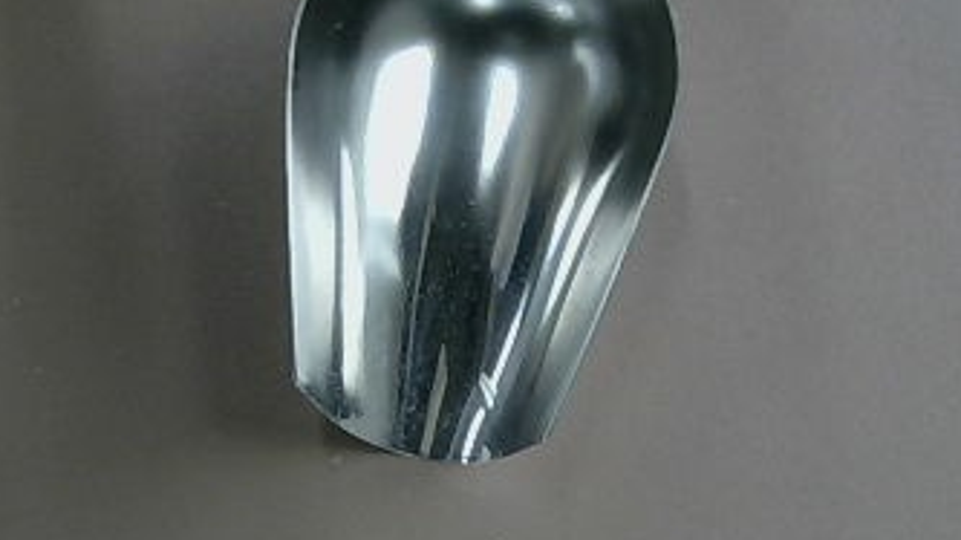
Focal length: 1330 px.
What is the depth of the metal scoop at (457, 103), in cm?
33.1
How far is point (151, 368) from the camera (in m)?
0.369
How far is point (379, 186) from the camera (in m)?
0.341
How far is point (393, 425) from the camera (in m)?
0.354
